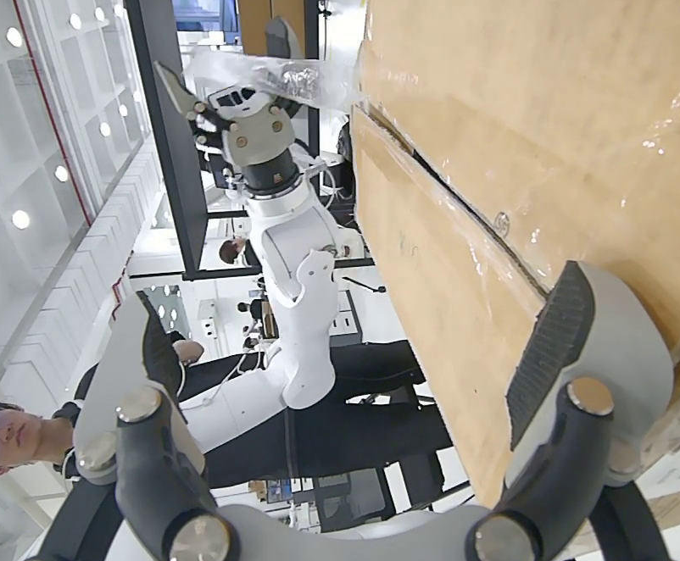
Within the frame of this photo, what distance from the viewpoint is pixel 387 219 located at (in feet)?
0.87

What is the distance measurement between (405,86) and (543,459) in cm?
18.3

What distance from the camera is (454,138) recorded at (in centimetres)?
15.7

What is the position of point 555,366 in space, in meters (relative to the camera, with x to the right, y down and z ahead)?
(0.040, 0.017, 0.075)

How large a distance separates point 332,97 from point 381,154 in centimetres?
12.9

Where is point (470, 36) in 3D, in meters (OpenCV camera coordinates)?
(0.046, -0.087, 0.137)

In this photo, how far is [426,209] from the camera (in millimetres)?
193

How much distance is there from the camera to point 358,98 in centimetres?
32.8

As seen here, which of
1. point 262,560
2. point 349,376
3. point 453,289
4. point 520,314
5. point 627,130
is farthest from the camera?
point 349,376

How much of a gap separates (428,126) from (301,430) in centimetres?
85.3

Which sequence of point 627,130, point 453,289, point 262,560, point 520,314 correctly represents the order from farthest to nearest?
1. point 453,289
2. point 520,314
3. point 627,130
4. point 262,560

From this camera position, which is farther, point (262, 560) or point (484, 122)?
point (484, 122)

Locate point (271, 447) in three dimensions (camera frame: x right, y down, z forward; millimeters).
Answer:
(-145, 354, 895)

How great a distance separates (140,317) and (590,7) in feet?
0.44

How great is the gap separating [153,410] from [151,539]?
0.02m

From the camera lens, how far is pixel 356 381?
101.6 cm

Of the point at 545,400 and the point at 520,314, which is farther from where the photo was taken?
the point at 520,314

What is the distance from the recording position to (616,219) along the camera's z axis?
9.0 cm

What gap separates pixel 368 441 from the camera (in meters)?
0.98

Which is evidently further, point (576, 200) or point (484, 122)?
point (484, 122)

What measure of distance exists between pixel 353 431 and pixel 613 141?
953 millimetres

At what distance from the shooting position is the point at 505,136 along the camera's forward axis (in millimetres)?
126

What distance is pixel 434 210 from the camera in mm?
182
